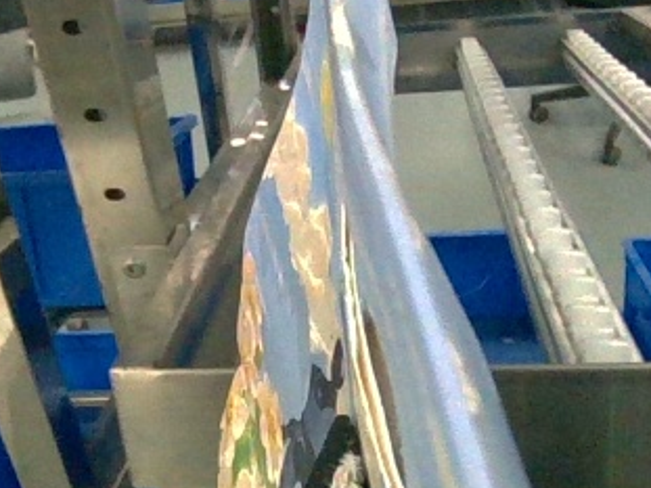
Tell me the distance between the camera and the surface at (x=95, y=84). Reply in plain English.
Looks like 17.7 in.
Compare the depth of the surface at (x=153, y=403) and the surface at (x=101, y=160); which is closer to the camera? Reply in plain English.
The surface at (x=153, y=403) is the nearer one.
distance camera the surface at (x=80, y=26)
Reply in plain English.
The depth is 17.1 in.
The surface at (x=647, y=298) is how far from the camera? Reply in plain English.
The depth is 48.7 in.
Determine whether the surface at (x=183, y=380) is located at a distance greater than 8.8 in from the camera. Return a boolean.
True
